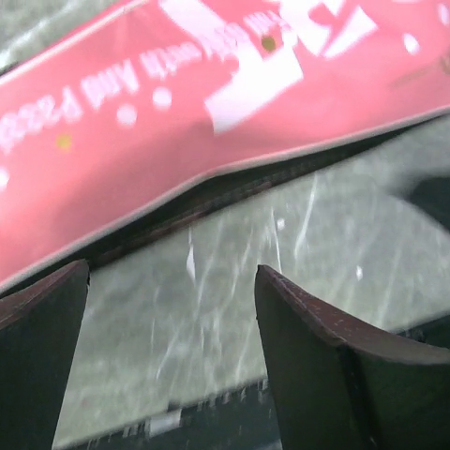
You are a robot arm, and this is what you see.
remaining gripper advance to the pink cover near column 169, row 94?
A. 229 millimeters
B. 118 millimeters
B.
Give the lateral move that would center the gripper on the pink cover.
5 millimeters left.
